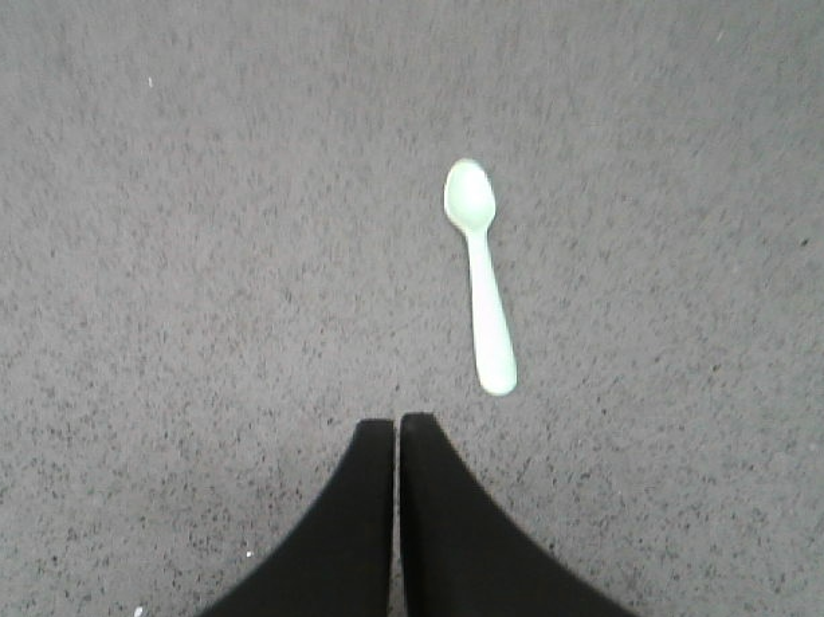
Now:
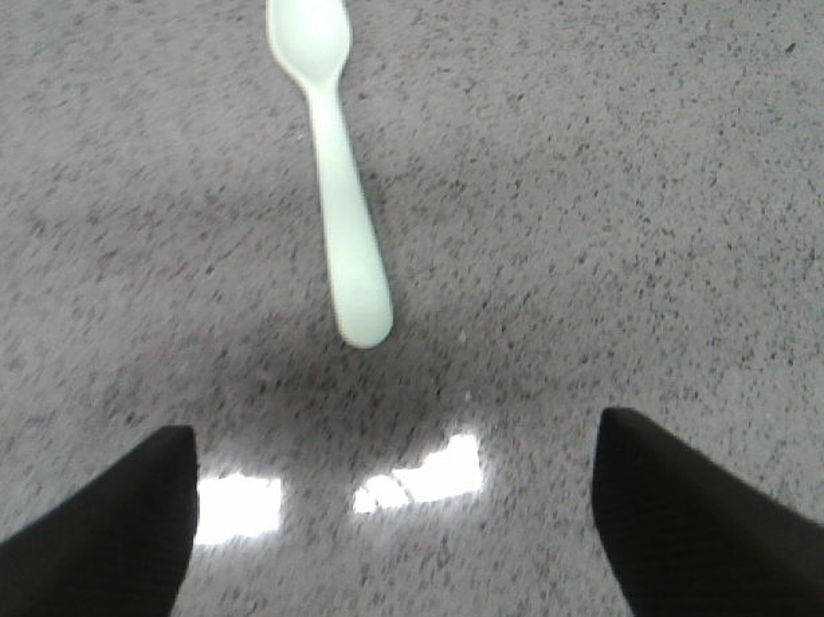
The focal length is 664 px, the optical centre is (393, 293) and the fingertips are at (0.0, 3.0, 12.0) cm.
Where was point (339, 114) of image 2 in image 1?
[487, 251]
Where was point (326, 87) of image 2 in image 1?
[479, 235]
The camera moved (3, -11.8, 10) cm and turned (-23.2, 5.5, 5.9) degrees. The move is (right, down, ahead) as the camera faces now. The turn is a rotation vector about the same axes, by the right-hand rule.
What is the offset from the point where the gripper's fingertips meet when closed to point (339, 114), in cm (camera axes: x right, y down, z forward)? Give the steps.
In image 1: (487, 251)
Lens distortion: small
Without the rotation = (487, 251) rotated by (23.2, -5.5, -5.9) degrees = (409, -48)
Parallax in y = -48 - 114 = -162 px
Pixels from centre = -48 - 293 = -341 px
Depth = (focal length * move down - pixels from centre * move ahead) / parallax = (664 * (-11.8) - (-341) * 10) / (-162) = (-7835.2 - (-3410)) / (-162) = -4425.2 / (-162) = 27.3 cm
Right of the camera = (x - centre x) * depth / focal length = (339 - 393) * 27.3 / 664 = -2.2 cm
Down from the camera = (y - centre y) * depth / focal length = (114 - 293) * 27.3 / 664 = -7.4 cm
From the fingertips = (right, down, depth) - fingertips = (-2.2, -7.4, 27.3) - (0.0, 3.0, 12.0) = (-2.2, -10.4, 15.3) cm
Between the fingers? no
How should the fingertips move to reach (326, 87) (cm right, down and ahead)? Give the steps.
In image 1: (479, 235)
Lens distortion: small
Without the rotation = (479, 235) rotated by (23.2, -5.5, -5.9) degrees = (399, -68)
Parallax in y = -68 - 87 = -155 px
Pixels from centre = -68 - 293 = -361 px
Depth = (focal length * move down - pixels from centre * move ahead) / parallax = (664 * (-11.8) - (-361) * 10) / (-155) = (-7835.2 - (-3610)) / (-155) = -4225.2 / (-155) = 27.3 cm
Right of the camera = (x - centre x) * depth / focal length = (326 - 393) * 27.3 / 664 = -2.8 cm
Down from the camera = (y - centre y) * depth / focal length = (87 - 293) * 27.3 / 664 = -8.5 cm
From the fingertips = (right, down, depth) - fingertips = (-2.8, -8.5, 27.3) - (0.0, 3.0, 12.0) = (-2.8, -11.5, 15.3) cm
Between the fingers? no
